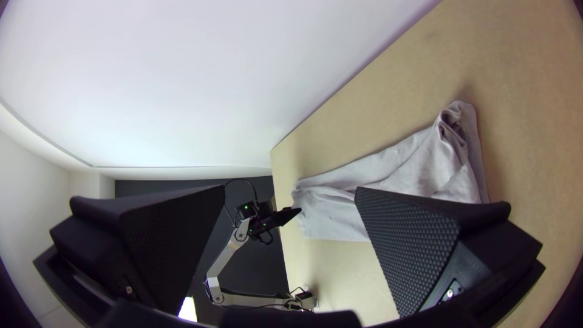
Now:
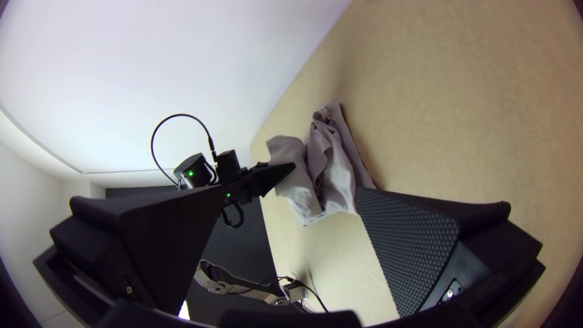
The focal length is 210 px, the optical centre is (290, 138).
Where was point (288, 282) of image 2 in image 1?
[300, 291]
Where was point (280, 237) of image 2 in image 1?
[296, 248]
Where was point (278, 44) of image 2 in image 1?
[317, 63]
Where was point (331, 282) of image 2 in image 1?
[346, 299]
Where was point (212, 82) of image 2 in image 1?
[240, 95]
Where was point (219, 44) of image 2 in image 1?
[254, 59]
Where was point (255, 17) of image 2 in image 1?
[298, 36]
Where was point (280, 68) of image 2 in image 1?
[315, 86]
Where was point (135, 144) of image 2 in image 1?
[151, 146]
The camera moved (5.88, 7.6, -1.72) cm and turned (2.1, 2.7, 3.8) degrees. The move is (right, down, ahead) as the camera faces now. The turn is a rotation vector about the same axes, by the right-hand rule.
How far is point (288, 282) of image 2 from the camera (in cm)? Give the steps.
In image 1: (300, 291)
Lens distortion: too large to triangulate
Estimated depth ≈ 73.9 cm
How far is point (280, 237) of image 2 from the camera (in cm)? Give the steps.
In image 1: (296, 248)
Lens distortion: too large to triangulate
Estimated depth ≈ 77.4 cm
